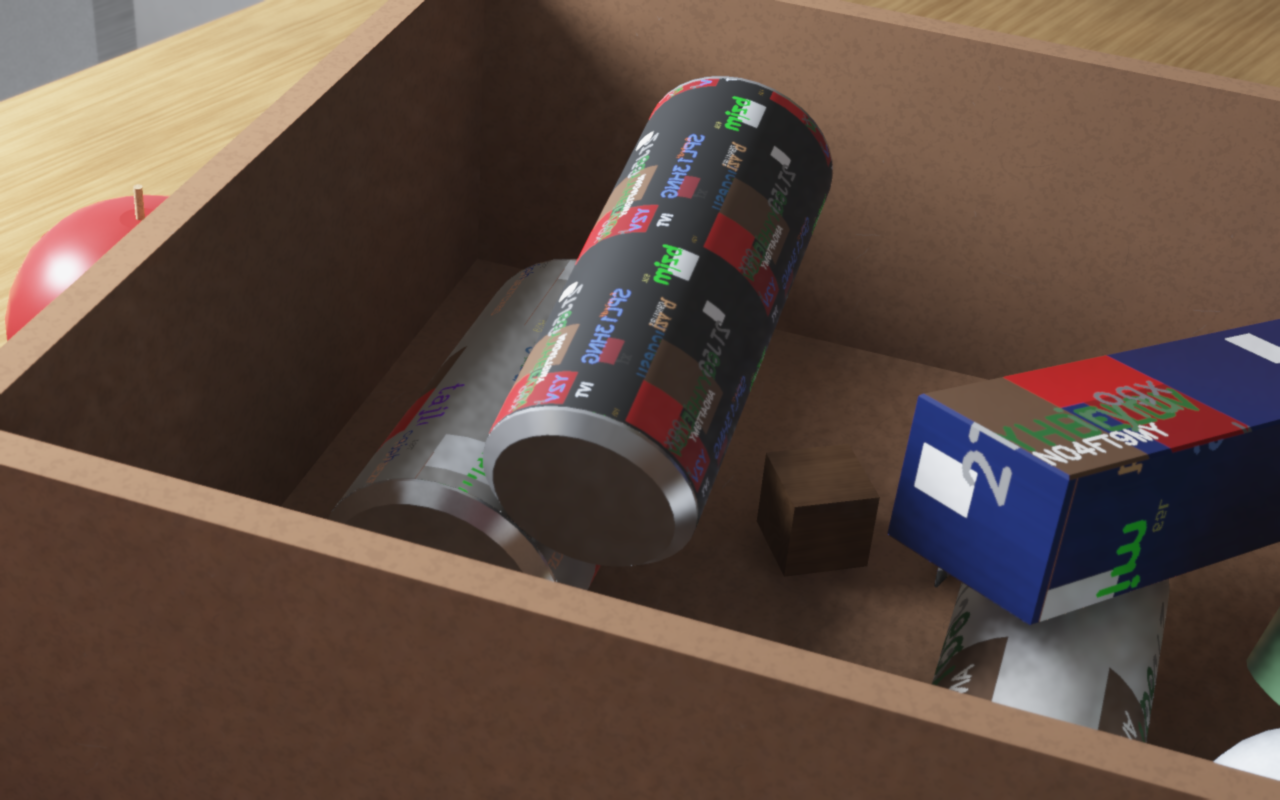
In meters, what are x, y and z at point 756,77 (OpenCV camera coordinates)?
(0.037, -0.101, 0.611)

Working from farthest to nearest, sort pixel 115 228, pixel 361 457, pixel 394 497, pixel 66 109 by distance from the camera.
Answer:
pixel 66 109
pixel 361 457
pixel 115 228
pixel 394 497

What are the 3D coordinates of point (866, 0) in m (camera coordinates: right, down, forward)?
(0.105, -0.185, 0.899)

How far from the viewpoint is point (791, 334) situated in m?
0.658

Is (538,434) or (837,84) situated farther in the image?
(837,84)

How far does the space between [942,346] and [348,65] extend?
0.222 m

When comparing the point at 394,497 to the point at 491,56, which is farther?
the point at 491,56

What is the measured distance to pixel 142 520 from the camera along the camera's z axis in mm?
380

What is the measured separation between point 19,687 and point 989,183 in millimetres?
332

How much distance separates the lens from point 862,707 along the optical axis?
0.347 meters

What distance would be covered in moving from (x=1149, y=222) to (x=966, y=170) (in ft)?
0.190

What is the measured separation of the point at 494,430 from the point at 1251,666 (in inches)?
7.15

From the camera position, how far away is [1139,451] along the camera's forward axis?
0.442m

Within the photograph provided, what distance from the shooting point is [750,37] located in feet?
1.983

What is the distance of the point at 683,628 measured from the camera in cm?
35.9

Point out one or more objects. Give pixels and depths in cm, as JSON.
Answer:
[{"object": "can", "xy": [662, 326], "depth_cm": 45.4}]

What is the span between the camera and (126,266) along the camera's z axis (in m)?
0.446

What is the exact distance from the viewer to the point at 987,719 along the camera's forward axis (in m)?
0.345
